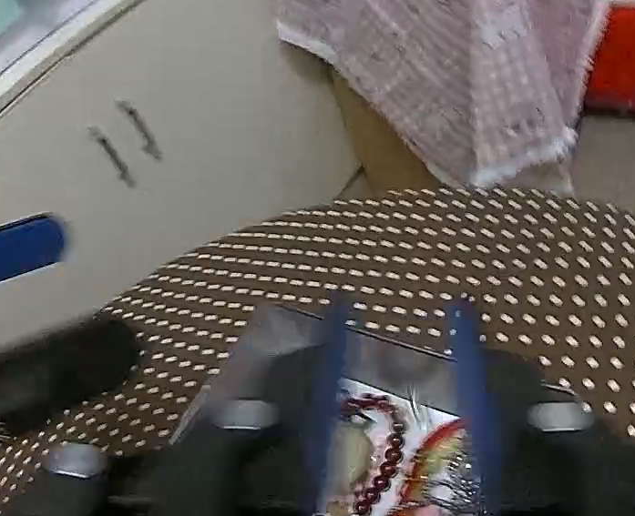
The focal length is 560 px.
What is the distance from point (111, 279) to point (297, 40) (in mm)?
575

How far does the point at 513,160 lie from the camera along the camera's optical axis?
2.911 feet

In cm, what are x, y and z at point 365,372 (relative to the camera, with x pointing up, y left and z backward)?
(-5.5, -2.2, -26.3)

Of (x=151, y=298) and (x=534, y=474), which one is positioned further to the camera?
(x=151, y=298)

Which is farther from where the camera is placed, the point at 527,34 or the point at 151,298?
the point at 527,34

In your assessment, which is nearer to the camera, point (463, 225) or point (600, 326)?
point (600, 326)

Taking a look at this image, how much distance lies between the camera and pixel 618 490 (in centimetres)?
6.6

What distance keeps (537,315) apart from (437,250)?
0.248 feet

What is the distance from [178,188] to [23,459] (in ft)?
2.29

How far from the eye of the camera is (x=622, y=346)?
0.24 meters

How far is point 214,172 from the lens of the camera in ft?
3.37

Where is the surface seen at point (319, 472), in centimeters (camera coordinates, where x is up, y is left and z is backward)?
(-3.4, 0.1, -8.3)

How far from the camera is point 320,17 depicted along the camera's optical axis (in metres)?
1.03

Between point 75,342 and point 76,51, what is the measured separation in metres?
0.78

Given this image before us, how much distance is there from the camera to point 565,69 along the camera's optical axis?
0.98m

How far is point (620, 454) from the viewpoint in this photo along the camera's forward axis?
7.3 cm

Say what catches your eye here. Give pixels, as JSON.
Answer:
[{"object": "bracelet", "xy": [391, 452]}, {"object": "tin", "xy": [254, 361]}]

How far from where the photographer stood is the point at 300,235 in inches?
14.75
